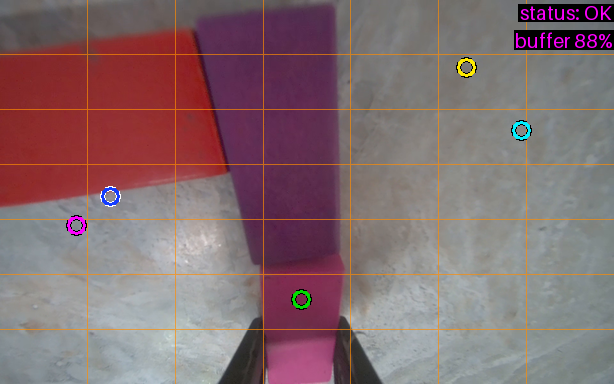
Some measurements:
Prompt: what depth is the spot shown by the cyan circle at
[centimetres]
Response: 7.4

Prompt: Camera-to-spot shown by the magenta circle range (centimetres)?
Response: 7.6

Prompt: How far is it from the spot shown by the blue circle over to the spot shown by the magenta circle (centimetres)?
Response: 1.8

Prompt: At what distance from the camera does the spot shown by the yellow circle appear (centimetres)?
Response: 6.5

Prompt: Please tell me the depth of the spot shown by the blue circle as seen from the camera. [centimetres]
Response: 7.3

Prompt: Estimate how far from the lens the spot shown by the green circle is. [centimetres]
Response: 7.5

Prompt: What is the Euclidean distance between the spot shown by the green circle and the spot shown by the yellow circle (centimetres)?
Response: 8.6

